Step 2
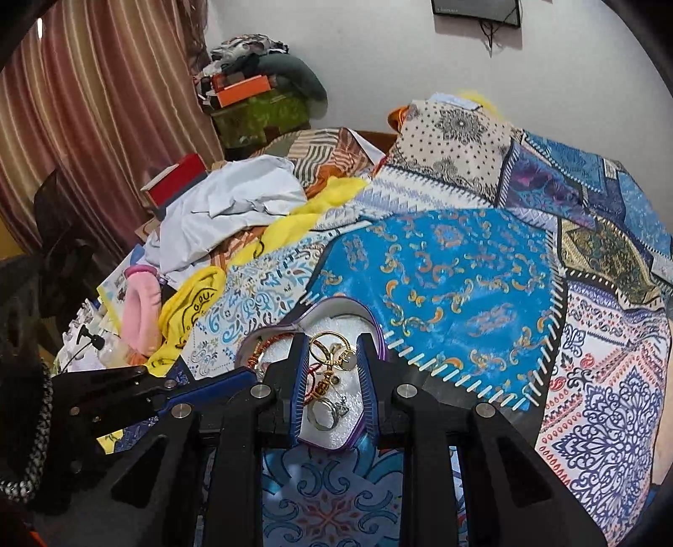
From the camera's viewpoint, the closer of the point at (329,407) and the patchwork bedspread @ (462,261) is the point at (329,407).
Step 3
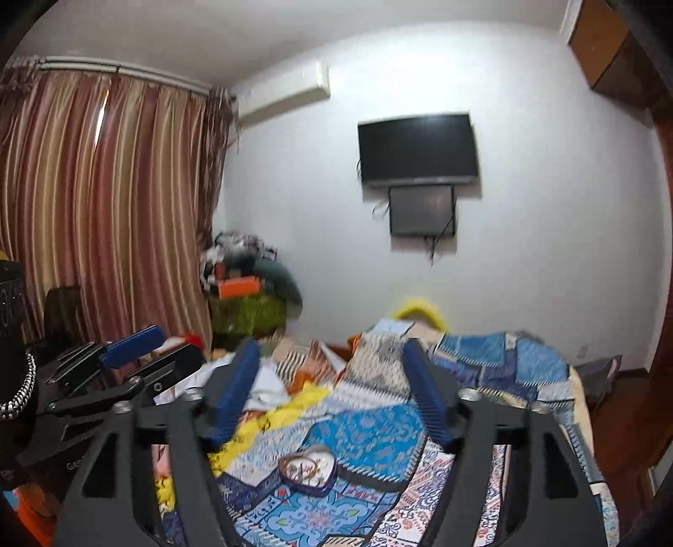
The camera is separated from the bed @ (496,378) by 25.1in.
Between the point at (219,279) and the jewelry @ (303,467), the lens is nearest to the jewelry @ (303,467).
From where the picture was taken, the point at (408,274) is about 62.3in away.
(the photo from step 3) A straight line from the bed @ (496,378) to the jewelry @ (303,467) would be 24.9in long.
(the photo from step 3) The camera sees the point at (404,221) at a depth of 57.7in.
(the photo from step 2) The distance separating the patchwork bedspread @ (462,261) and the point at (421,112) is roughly 15.5in.
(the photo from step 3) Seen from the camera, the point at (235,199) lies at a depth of 85.3in.
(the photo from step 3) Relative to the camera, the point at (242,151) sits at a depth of 80.8in.
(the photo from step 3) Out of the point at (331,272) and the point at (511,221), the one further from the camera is the point at (331,272).
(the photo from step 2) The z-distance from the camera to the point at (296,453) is 5.7in.
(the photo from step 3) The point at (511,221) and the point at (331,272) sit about 49.1in from each other.
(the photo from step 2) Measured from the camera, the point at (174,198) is 34.0in away.
